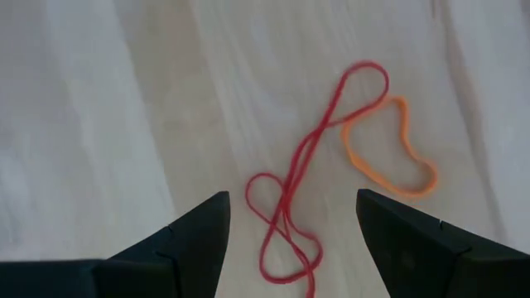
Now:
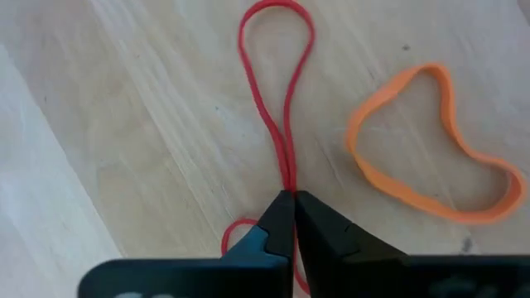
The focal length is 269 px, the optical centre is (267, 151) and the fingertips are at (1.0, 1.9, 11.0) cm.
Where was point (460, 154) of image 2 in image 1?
[407, 155]
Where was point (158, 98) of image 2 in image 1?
[225, 85]
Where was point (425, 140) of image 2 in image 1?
[388, 142]
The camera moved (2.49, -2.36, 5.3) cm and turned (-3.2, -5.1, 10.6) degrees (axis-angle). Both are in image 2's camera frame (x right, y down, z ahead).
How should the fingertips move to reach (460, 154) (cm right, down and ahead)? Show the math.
In image 1: (407, 155)
Lens distortion: small
Without the rotation = (407, 155) rotated by (3.2, 5.1, -10.6) degrees = (436, 110)
Disparity in y = 110 − 154 = -44 px
Pixels from centre = 110 − 151 = -41 px
Depth = (focal length × move down − pixels from centre × move ahead) / disparity = (269 × (-2.36) − (-41) × 5.3) / (-44) = (-634.84 − (-217.3)) / (-44) = -417.54 / (-44) = 9.5 cm
Right of the camera = (x − centre x) × depth / focal length = (460 − 267) × 9.5 / 269 = 6.8 cm
Down from the camera = (y − centre y) × depth / focal length = (154 − 151) × 9.5 / 269 = 0.1 cm
Offset = (right, down, depth) − fingertips = (6.8, 0.1, 9.5) − (1.0, 1.9, 11.0) = (5.8, -1.8, -1.5) cm
Between the fingers? no
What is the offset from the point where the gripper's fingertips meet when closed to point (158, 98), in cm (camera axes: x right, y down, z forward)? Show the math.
In image 1: (225, 85)
Lens distortion: small
Without the rotation = (225, 85) rotated by (3.2, 5.1, -10.6) degrees = (236, 77)
Disparity in x = 236 − 158 = 78 px
Pixels from centre = 236 − 267 = -31 px
Depth = (focal length × move right − pixels from centre × move ahead) / disparity = (269 × 2.49 − (-31) × 5.3) / 78 = (669.81 − (-164.3)) / 78 = 834.11 / 78 = 10.7 cm
Right of the camera = (x − centre x) × depth / focal length = (158 − 267) × 10.7 / 269 = -4.3 cm
Down from the camera = (y − centre y) × depth / focal length = (98 − 151) × 10.7 / 269 = -2.1 cm
Offset = (right, down, depth) − fingertips = (-4.3, -2.1, 10.7) − (1.0, 1.9, 11.0) = (-5.3, -4.0, -0.3) cm
Between the fingers? no
